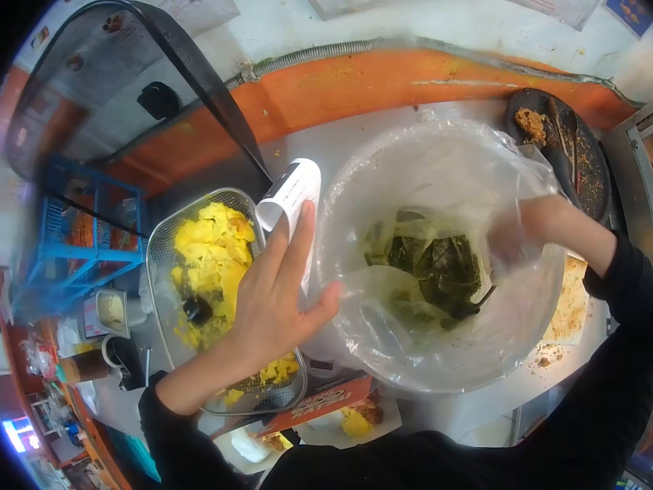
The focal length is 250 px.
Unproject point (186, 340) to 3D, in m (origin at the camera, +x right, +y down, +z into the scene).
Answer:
(-0.295, 0.194, 0.436)

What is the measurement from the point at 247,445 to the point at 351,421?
24.5 cm

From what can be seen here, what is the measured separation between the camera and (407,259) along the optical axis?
40.9cm

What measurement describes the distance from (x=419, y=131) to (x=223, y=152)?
17.56 inches

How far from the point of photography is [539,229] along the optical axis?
14.4cm

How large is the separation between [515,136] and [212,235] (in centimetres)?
62.9

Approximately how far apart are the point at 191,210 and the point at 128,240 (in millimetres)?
350

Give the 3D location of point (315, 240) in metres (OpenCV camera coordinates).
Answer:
(-0.009, -0.004, 0.215)

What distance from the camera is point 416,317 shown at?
31.8 cm

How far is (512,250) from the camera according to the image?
0.184 metres

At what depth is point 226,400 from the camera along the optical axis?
37.1cm

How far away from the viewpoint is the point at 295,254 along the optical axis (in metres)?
0.169

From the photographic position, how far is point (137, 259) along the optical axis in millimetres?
476

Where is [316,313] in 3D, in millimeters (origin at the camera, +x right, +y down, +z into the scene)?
(-8, 53, 194)

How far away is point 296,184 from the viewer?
162 millimetres

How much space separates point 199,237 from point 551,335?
0.731 metres

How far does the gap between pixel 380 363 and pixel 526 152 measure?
0.278 m

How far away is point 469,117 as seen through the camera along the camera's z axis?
43.1 cm
